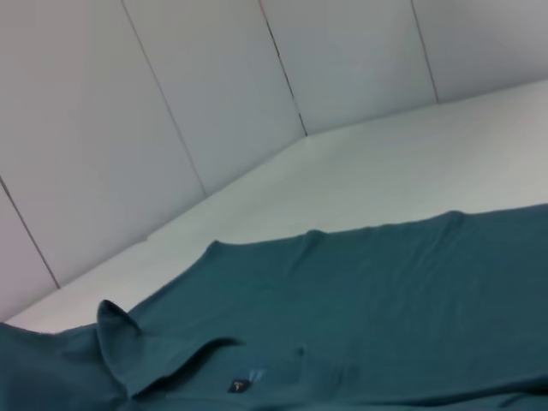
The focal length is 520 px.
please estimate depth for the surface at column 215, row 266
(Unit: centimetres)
Roughly 72.7 centimetres
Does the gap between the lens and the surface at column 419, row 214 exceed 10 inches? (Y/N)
Y
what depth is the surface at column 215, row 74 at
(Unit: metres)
Roughly 1.251 metres
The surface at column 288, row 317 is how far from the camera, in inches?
Roughly 20.4 inches
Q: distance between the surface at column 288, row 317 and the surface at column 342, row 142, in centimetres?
Roughly 76.8 centimetres
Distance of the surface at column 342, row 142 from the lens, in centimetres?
Roughly 122.6 centimetres
